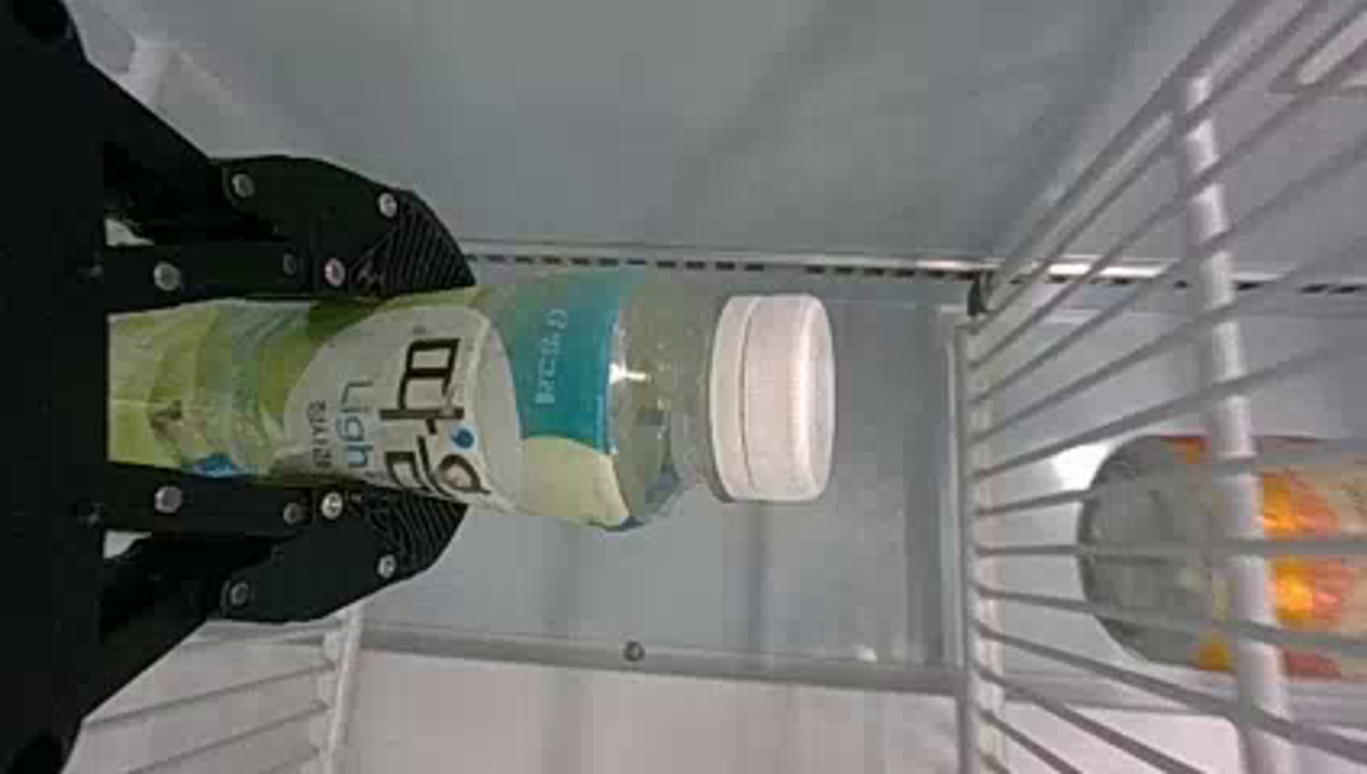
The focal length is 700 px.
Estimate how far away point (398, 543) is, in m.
0.148
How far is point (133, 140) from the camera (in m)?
0.099
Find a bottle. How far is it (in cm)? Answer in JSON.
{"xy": [565, 395], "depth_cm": 12.3}
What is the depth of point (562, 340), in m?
0.128
